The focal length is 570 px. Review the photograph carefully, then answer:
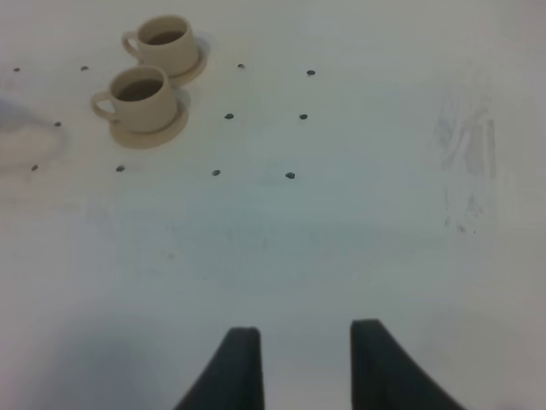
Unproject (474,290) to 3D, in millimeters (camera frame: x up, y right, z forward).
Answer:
(-58, 137, 392)

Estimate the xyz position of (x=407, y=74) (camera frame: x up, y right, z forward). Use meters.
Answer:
(0.124, 0.128, 0.550)

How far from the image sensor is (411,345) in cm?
37.1

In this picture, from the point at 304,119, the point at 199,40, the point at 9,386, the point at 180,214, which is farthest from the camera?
the point at 199,40

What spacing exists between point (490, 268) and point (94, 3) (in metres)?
0.559

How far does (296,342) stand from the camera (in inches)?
15.07

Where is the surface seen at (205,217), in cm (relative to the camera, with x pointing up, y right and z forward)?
(-1.0, -5.5, 46.6)

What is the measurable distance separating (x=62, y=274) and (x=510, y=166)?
0.360 metres

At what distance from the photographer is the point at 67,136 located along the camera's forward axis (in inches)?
21.80

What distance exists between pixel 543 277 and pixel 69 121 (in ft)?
1.444

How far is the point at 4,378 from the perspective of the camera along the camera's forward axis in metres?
0.392

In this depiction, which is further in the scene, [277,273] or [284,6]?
[284,6]

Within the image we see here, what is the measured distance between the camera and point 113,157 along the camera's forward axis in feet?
1.729

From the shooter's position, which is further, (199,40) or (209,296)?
(199,40)

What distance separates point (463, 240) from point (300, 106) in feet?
0.664

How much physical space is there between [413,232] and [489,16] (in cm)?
29.0

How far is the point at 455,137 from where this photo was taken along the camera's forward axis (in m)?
0.488

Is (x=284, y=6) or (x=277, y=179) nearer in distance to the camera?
(x=277, y=179)

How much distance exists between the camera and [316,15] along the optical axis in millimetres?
633

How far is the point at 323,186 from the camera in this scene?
470 mm

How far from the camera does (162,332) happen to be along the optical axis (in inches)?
15.82

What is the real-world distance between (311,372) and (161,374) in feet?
0.325

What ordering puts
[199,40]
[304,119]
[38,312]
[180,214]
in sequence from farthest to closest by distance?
[199,40] → [304,119] → [180,214] → [38,312]
